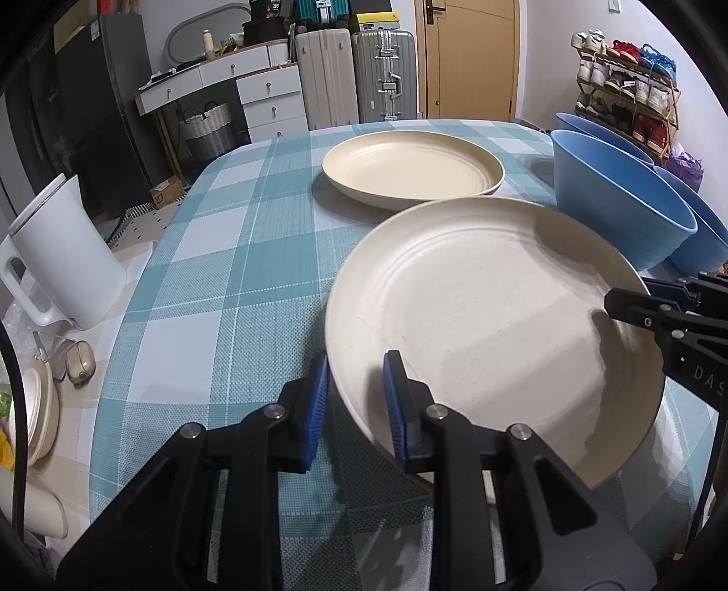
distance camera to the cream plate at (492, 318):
7in
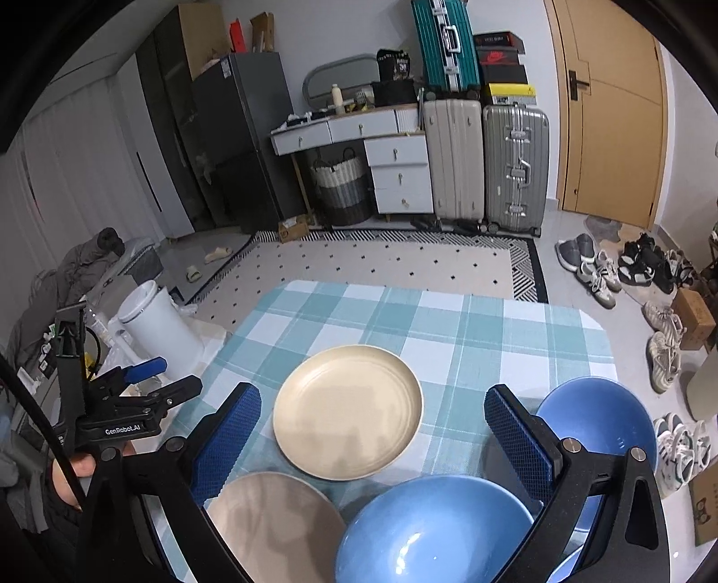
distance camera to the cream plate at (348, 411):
15in
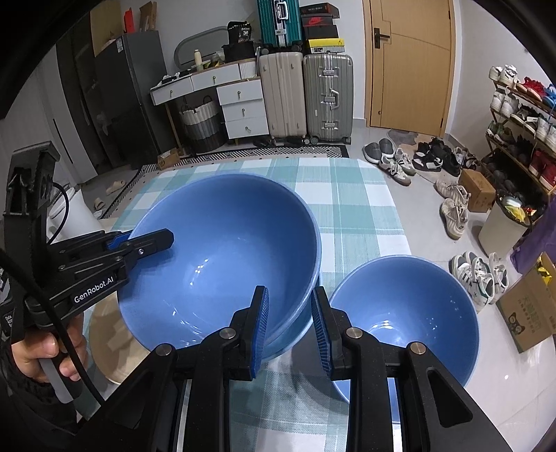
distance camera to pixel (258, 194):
8in
